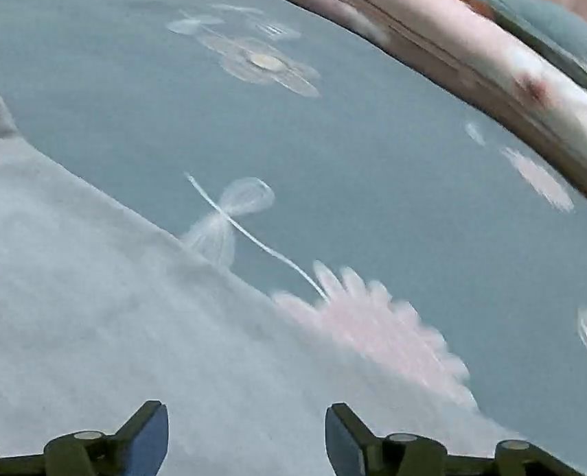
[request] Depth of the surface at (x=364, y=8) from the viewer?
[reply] ~104.7 cm
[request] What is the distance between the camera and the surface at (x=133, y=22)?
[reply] ~63.5 cm
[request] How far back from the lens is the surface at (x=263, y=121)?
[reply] ~50.9 cm
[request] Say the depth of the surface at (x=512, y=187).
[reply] ~67.4 cm
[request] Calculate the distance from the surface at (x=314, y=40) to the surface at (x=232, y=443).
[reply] ~78.2 cm
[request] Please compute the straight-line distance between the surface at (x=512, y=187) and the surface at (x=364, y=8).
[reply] ~59.0 cm
